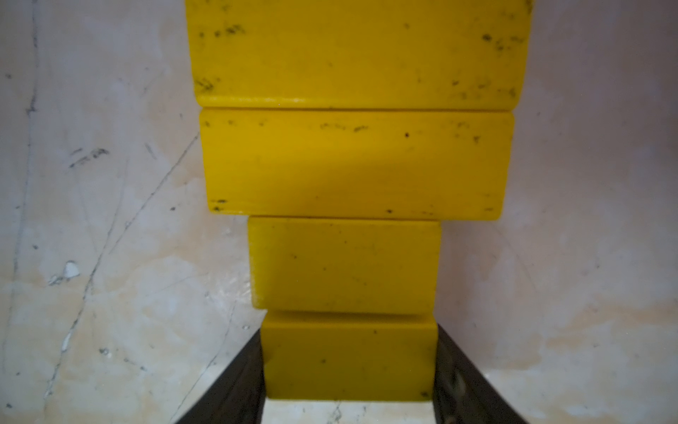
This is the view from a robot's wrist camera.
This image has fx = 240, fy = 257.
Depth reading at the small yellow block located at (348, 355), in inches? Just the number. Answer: 3.3
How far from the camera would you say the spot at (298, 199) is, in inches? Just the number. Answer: 2.9
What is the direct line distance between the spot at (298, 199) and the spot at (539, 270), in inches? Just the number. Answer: 3.8
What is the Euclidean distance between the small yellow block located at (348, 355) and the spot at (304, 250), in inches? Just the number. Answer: 1.5
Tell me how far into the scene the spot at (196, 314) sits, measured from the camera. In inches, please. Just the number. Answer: 3.9
